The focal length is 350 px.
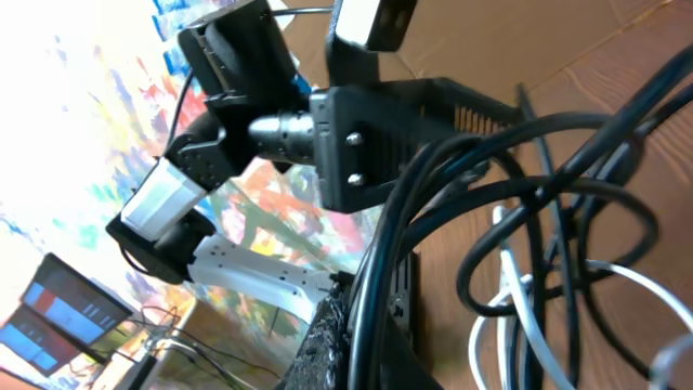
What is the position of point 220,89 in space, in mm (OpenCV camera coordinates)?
(-93, -79, 265)

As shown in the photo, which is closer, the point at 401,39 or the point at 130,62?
the point at 401,39

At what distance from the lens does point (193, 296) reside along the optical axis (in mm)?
1547

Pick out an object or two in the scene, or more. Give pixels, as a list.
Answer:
- white cord [521,304]

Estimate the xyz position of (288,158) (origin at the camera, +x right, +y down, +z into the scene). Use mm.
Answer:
(-41, -26, 268)

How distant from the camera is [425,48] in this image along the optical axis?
31.38 inches

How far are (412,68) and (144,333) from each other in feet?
5.25

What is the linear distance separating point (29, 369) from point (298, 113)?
274.6 cm

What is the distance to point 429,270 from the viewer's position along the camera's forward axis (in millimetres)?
629

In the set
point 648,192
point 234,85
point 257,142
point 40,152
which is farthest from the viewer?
point 40,152

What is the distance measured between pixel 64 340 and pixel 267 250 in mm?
1211

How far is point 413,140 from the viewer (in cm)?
17.5

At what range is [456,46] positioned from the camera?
0.78 metres

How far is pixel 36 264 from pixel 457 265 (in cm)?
194.2

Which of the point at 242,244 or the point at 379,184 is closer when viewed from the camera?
the point at 379,184

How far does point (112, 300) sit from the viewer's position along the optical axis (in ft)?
4.57

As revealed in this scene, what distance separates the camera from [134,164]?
3.811ft

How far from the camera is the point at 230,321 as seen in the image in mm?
1626
